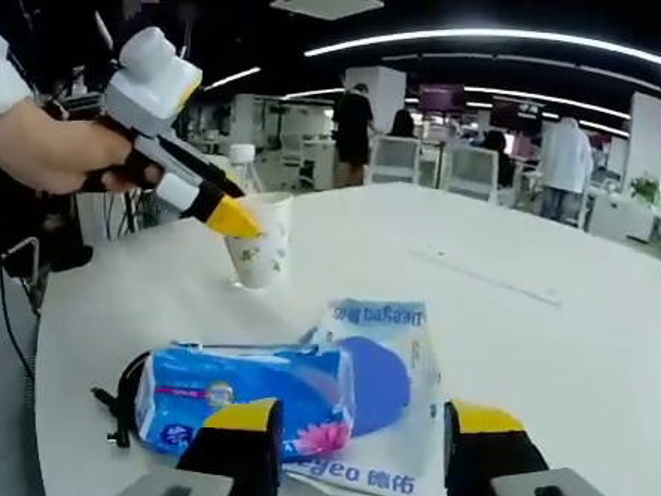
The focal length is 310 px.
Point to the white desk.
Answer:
[643,349]

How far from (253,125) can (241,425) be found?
5.766 m

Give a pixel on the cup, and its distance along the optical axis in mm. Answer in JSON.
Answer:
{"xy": [259, 258], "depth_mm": 285}

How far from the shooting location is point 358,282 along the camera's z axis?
0.419m

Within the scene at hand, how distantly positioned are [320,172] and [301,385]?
4446mm

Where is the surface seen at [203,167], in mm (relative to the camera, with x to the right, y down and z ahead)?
(-128, -82, 293)

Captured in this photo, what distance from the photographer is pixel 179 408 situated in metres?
0.160

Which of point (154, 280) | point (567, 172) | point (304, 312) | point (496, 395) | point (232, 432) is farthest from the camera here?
point (567, 172)

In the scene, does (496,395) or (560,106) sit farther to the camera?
(560,106)

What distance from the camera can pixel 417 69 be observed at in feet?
16.202

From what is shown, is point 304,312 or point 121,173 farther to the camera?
point 304,312

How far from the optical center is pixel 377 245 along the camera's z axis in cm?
55.0

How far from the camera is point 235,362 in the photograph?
192mm

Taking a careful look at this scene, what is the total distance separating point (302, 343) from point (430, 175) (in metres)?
3.593

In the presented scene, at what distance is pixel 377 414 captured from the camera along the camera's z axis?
0.202 m

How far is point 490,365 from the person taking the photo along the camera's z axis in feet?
0.836

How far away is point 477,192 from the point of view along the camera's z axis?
7.660 feet

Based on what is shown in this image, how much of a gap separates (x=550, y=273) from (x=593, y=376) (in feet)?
0.906

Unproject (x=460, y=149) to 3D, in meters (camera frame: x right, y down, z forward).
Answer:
(1.063, -0.835, 2.380)
